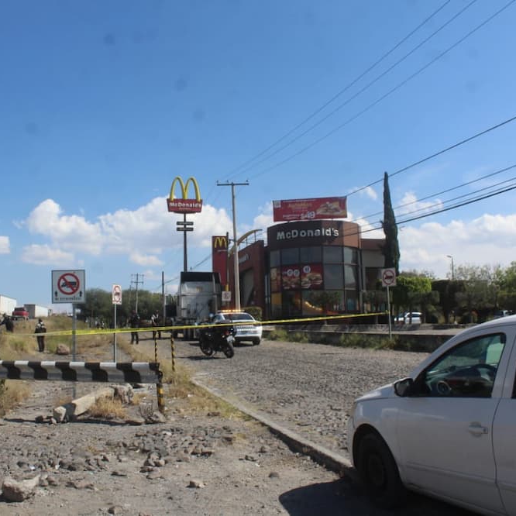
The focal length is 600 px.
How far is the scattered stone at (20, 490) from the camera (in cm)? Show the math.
Endpoints: (1, 488), (37, 486)
Real size ≈ 31.5 cm
Size in the image = √((37 − 1)² + (488 − 486)²) = 36 px
Depth = focal length × real size / size in the image = 600 × 31.5 / 36 = 525.0 cm
